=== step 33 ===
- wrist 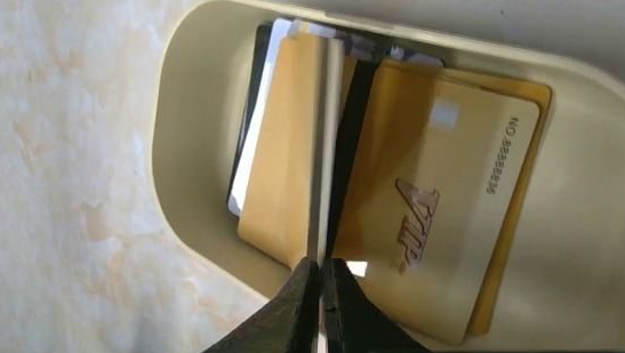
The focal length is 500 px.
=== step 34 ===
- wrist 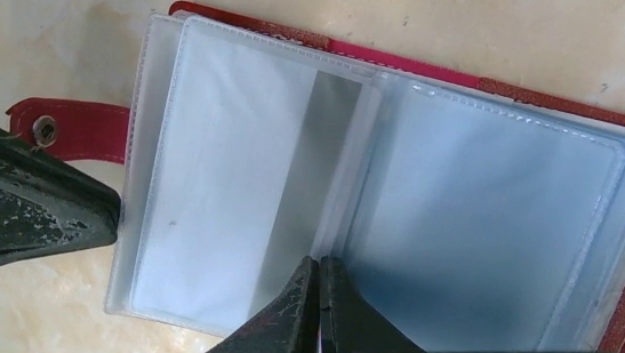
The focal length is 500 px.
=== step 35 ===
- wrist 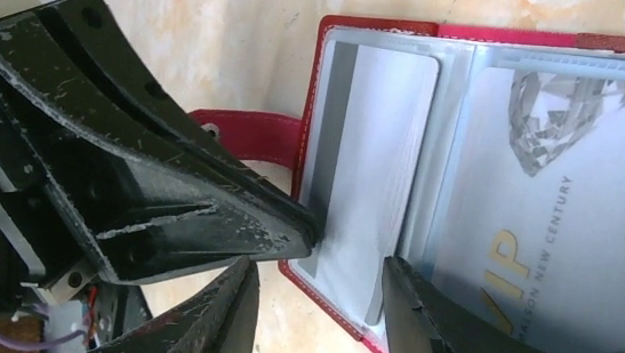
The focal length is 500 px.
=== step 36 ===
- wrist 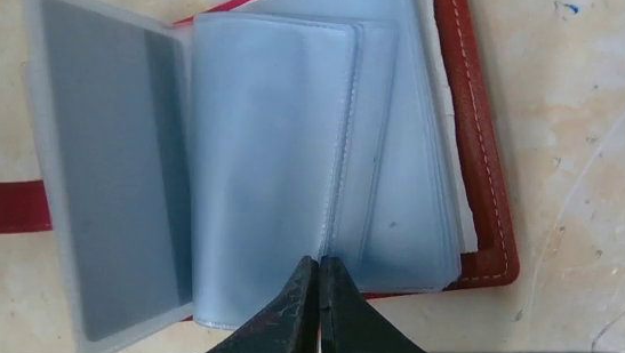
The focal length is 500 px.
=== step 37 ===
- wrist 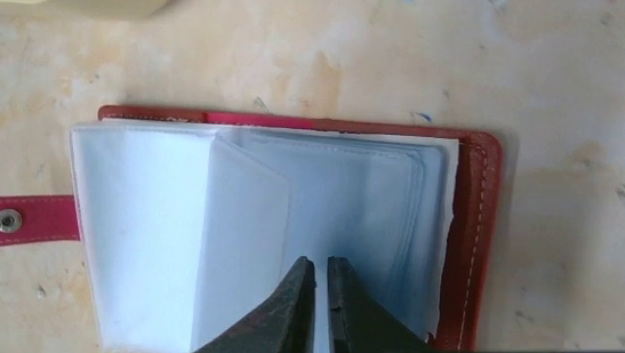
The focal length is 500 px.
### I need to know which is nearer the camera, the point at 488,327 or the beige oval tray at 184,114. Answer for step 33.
The point at 488,327.

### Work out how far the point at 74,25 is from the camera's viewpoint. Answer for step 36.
About 127 mm.

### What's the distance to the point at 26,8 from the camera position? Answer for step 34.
About 205 mm.

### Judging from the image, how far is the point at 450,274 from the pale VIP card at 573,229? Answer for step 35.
About 37 mm.

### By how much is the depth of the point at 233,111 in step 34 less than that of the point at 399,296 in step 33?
27 mm.

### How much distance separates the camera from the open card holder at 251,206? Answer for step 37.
About 164 mm.

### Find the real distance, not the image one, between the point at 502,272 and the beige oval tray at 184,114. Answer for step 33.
About 145 mm.

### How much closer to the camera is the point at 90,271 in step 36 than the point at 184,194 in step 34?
27 mm.

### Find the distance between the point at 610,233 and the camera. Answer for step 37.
About 116 mm.

